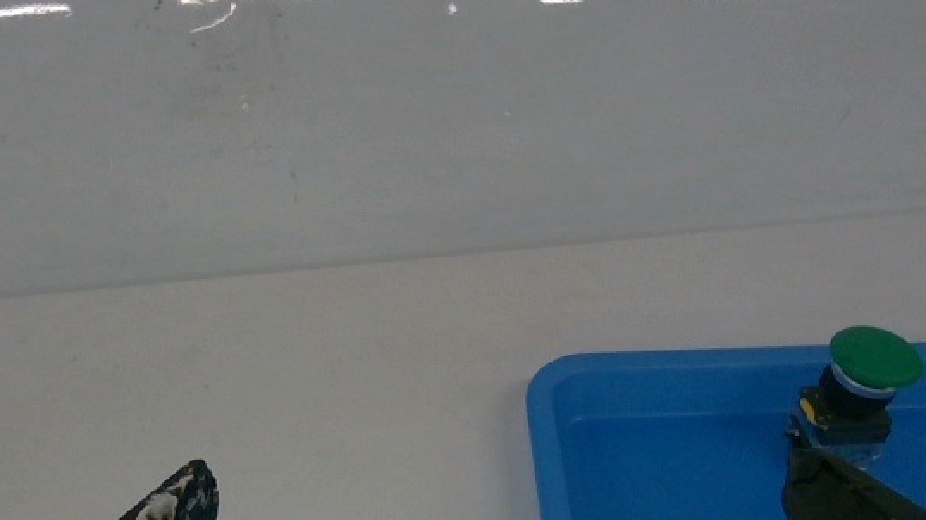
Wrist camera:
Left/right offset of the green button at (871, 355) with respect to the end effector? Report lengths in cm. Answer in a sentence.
Measured left/right from the fingertips, the green button at (871, 355) sits 18.4 cm to the right.
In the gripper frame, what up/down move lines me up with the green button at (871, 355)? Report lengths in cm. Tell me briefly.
Go 9.9 cm down.
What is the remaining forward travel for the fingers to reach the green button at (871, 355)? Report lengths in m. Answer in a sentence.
Depth-wise, along the approach, the green button at (871, 355) lies in front of the fingers by 0.188 m.
